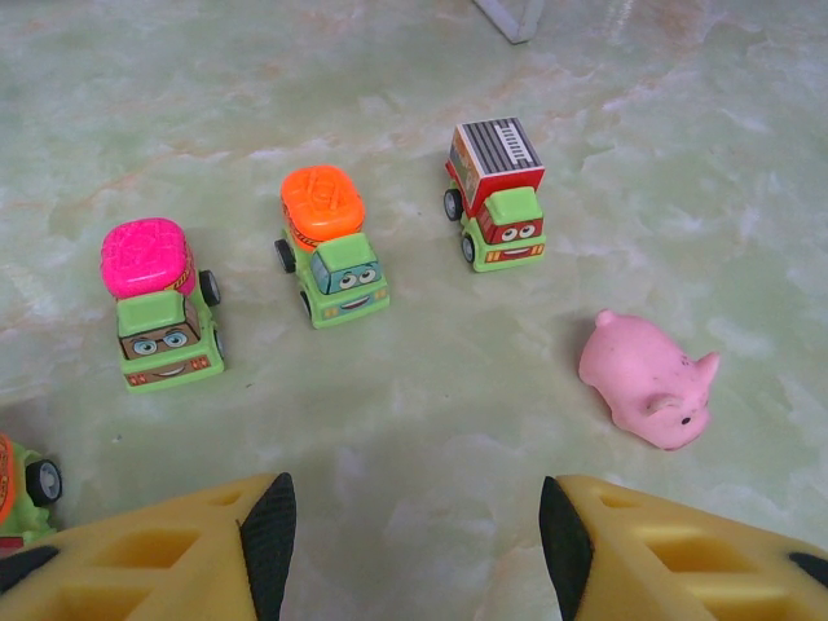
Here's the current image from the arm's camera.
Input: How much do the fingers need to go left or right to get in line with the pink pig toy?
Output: Right by 7.3 cm.
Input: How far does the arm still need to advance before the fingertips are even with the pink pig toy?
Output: About 6.0 cm.
